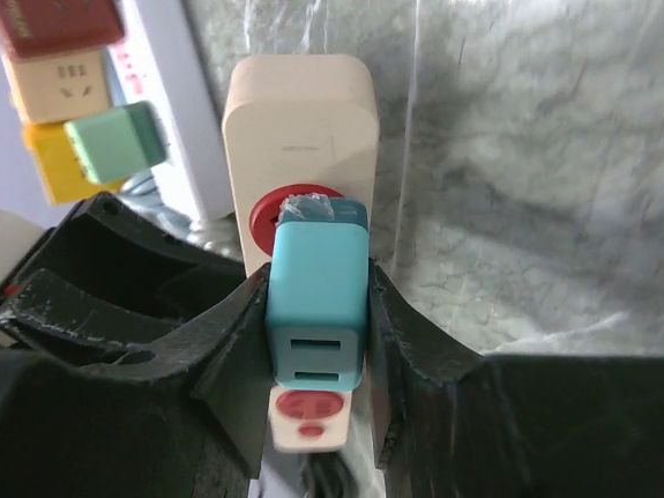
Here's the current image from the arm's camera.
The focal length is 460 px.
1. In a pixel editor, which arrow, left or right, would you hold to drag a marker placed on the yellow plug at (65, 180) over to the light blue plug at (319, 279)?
Right.
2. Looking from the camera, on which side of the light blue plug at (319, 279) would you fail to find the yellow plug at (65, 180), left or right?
Right.
